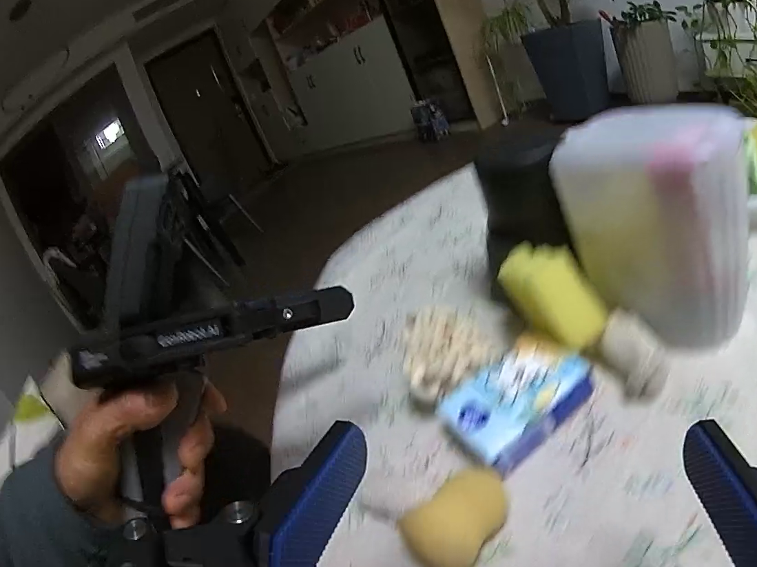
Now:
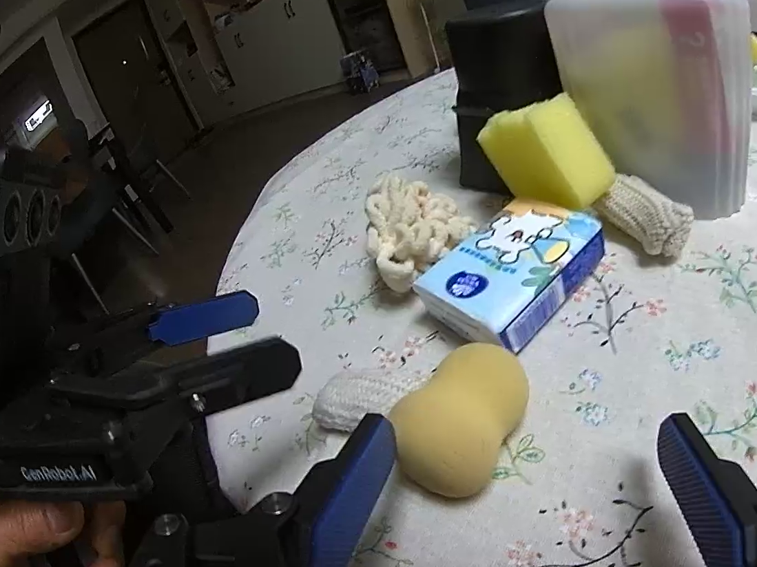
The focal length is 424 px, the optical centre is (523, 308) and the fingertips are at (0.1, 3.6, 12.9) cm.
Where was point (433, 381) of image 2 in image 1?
[437, 496]
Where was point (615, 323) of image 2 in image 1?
[591, 454]
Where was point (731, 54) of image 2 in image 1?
[715, 207]
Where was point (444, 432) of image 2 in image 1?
[439, 532]
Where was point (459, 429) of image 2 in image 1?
[450, 531]
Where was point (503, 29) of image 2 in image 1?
[522, 175]
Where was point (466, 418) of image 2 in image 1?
[455, 525]
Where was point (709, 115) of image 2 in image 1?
[692, 267]
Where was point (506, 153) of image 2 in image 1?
[518, 296]
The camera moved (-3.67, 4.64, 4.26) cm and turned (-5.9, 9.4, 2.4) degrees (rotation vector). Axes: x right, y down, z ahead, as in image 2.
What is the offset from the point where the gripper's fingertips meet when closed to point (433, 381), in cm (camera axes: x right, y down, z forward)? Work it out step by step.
In image 1: (437, 496)
Lens distortion: too large to triangulate
Estimated depth ~ 13.9 cm
Right of the camera = (x - centre x) * depth / focal length = (433 - 523) * 13.9 / 424 = -3.0 cm
Down from the camera = (y - centre y) * depth / focal length = (381 - 308) * 13.9 / 424 = 2.4 cm
From the fingertips = (right, down, depth) - fingertips = (-3.0, 2.4, 13.9) - (0.1, 3.6, 12.9) = (-3.1, -1.2, 1.0) cm
Between the fingers? maybe
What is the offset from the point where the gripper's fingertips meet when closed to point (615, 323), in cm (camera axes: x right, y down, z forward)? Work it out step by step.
In image 1: (591, 454)
Lens distortion: small
Corrected for the turn = (591, 454) rotated by (5.9, -9.4, -2.4) degrees = (525, 404)
Parallax in x = 525 - 615 = -90 px
Pixels from centre = 525 - 523 = 2 px
Depth = (focal length * move right - pixels from centre * move ahead) / parallax = (424 * (-3.67) - 2 * 4.26) / (-90) = (-1556.08 - 8.52) / (-90) = -1564.6 / (-90) = 17.4 cm
Right of the camera = (x - centre x) * depth / focal length = (615 - 523) * 17.4 / 424 = 3.8 cm
Down from the camera = (y - centre y) * depth / focal length = (323 - 308) * 17.4 / 424 = 0.6 cm
From the fingertips = (right, down, depth) - fingertips = (3.8, 0.6, 17.4) - (0.1, 3.6, 12.9) = (3.7, -3.0, 4.5) cm
Between the fingers? no
